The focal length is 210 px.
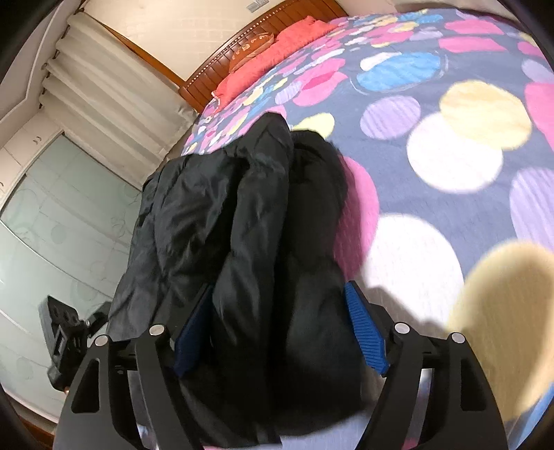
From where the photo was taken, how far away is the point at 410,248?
116 mm

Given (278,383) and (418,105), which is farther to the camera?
(418,105)

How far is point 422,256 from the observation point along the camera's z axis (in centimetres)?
10.8

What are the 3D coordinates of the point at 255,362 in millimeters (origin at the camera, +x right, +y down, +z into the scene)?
(-12, 65, 90)

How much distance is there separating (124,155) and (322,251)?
2.455 m

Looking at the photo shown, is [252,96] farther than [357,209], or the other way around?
[252,96]

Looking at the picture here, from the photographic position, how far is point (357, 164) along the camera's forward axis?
180 millimetres

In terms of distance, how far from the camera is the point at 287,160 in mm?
140

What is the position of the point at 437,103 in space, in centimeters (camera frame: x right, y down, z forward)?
(15.4, -12.6, 13.5)

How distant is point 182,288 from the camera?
0.115m

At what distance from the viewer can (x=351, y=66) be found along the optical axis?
28.9 cm

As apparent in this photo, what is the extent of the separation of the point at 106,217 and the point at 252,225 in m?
2.415

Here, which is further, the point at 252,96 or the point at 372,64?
the point at 252,96

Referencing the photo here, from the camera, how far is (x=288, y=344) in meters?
0.098

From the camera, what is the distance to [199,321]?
0.280ft

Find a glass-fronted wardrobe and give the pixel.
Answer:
(52,221)

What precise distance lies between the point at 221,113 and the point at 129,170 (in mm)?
1611

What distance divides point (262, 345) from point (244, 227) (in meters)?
0.064
